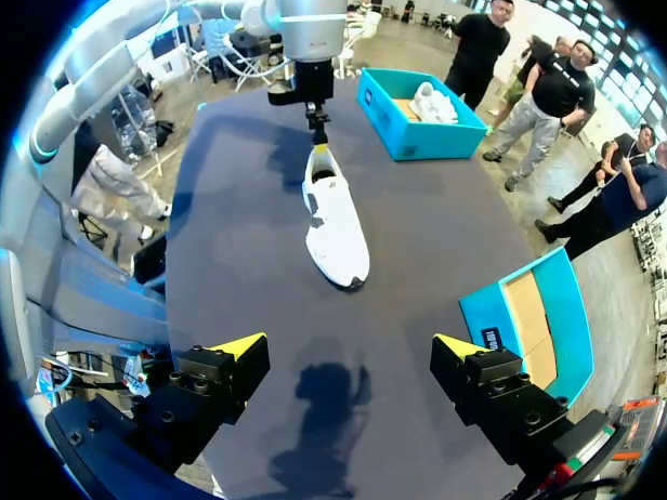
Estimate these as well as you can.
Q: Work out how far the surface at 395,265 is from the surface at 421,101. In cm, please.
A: 60.0
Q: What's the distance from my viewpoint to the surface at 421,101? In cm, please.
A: 62.6
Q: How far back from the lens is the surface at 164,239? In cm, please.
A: 95.7
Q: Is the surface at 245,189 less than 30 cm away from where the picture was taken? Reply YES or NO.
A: NO
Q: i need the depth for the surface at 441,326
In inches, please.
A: 16.4
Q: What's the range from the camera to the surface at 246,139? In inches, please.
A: 24.5
